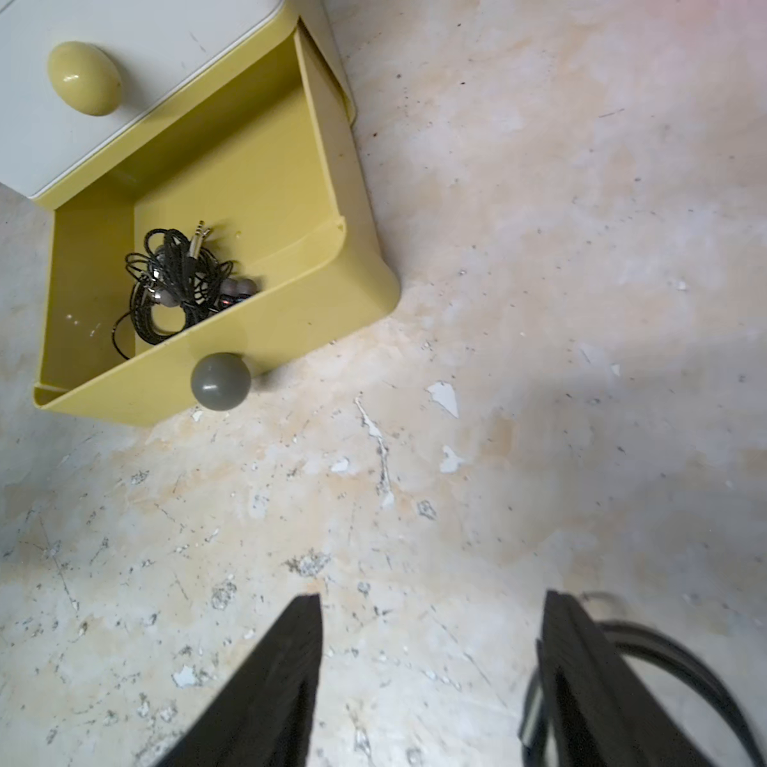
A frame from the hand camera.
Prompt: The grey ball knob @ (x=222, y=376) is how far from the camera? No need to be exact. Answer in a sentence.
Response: The grey ball knob @ (x=222, y=376) sits about 22 centimeters away.

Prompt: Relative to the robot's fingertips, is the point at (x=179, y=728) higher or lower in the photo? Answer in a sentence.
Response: The point at (x=179, y=728) is lower in the photo.

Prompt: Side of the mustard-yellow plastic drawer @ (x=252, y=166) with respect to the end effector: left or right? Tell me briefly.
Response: Left, no doubt.

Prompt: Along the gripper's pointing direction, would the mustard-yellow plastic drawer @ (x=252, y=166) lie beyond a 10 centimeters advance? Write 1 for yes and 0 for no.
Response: 1

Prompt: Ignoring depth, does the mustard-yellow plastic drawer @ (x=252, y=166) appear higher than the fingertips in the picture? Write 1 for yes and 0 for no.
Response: 1.

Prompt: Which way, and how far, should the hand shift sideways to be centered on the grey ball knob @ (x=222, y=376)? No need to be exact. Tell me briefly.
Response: Approximately 10 centimeters to the left.

